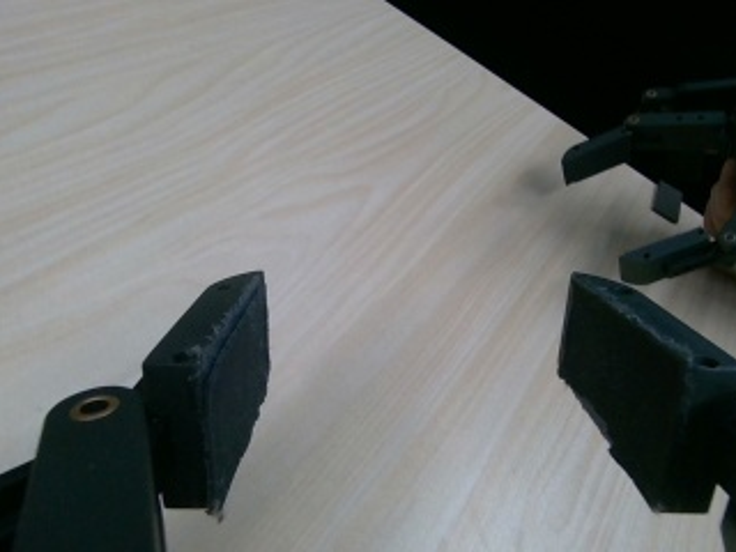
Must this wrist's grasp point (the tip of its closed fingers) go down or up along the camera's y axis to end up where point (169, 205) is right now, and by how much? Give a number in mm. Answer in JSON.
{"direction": "up", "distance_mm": 41}

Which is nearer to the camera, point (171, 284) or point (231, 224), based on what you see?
point (171, 284)

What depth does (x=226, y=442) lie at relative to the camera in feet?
0.252

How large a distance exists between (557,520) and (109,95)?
11.80 inches

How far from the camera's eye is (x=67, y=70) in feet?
0.887

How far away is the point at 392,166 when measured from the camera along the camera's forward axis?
306mm

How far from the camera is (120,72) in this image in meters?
0.282

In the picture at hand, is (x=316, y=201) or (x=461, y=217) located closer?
(x=316, y=201)

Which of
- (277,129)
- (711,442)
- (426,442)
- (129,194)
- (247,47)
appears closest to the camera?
(711,442)

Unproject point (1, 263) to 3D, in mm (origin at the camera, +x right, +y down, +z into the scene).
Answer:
(-142, -5, 194)

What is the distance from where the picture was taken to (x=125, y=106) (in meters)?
0.267

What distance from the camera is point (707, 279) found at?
333mm

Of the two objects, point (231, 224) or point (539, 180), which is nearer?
point (231, 224)

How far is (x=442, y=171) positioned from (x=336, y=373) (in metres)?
0.166

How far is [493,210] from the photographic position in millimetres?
310

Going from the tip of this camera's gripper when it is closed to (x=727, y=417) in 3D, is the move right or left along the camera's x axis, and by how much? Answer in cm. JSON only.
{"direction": "right", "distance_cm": 3.9}

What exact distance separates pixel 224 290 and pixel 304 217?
0.560 ft

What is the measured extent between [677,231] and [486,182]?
15.7 centimetres

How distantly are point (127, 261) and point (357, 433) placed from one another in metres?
0.120

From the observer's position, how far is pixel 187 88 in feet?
0.957

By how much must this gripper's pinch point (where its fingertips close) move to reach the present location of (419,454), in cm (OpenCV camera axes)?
(1.0, 6.4, 8.6)

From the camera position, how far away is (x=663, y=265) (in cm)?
24.4

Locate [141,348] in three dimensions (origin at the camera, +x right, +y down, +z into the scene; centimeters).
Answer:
(-8.6, 2.8, 19.1)

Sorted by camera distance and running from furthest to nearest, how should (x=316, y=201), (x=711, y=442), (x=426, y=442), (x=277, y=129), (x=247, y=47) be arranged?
(x=247, y=47)
(x=277, y=129)
(x=316, y=201)
(x=426, y=442)
(x=711, y=442)

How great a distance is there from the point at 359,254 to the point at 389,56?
0.211 m

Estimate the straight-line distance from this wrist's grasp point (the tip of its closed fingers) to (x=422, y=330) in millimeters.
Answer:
126

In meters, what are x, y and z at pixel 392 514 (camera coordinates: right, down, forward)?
(0.009, 0.087, 0.182)
